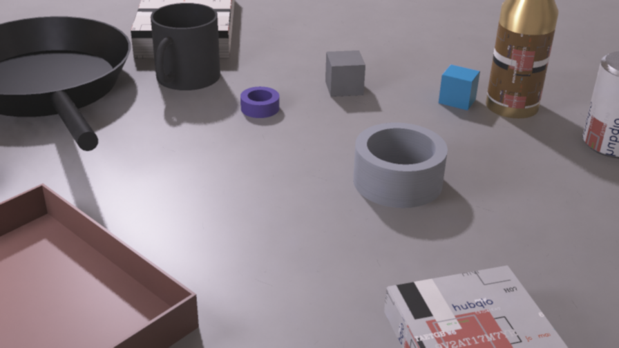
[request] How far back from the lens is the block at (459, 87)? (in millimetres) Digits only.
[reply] 1038
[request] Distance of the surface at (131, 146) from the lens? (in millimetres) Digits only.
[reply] 960
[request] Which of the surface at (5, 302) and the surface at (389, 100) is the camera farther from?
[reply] surface at (389, 100)
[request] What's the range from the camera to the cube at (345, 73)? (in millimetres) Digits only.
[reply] 1056
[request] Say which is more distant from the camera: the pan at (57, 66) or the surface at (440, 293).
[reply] pan at (57, 66)
